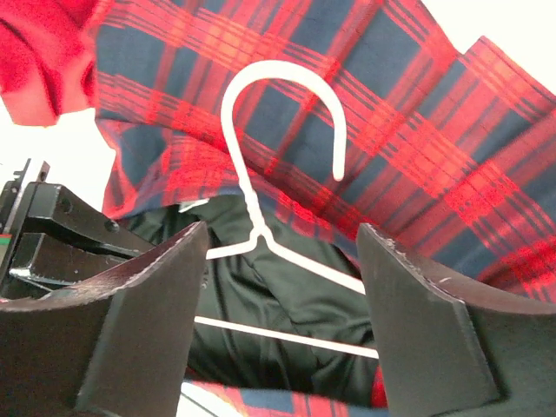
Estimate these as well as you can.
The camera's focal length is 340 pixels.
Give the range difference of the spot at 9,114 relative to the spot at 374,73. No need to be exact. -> 133 millimeters
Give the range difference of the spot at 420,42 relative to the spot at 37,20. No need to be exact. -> -71 millimeters
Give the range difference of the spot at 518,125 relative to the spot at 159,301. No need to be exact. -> 161 millimeters
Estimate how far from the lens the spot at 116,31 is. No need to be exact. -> 310 millimeters
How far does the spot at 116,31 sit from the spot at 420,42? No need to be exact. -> 267 millimeters
